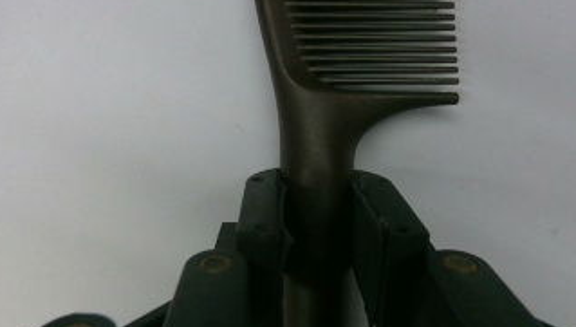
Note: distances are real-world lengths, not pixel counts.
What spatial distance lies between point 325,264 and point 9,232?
98 millimetres

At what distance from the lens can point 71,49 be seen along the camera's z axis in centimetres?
11.1

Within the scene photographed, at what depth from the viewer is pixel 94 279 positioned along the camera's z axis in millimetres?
116

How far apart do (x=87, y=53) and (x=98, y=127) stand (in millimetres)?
21

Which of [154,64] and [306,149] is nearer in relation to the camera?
[306,149]

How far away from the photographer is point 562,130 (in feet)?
0.349

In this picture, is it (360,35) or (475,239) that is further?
(475,239)

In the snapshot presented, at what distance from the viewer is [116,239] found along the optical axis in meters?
0.114

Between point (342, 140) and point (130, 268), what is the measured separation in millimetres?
76

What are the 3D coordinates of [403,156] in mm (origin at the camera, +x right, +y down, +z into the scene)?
(32, -2, 109)

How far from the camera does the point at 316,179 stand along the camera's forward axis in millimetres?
81

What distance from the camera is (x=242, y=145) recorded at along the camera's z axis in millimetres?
110

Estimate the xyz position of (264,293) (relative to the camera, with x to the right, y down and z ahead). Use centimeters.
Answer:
(-0.4, 2.3, 6.8)

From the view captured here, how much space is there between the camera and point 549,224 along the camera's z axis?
10.8cm

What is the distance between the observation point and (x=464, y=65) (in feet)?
0.347

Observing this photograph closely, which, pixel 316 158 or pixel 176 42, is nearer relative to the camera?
pixel 316 158

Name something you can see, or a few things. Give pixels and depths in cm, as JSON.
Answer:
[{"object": "comb", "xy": [353, 62], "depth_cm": 8.2}]
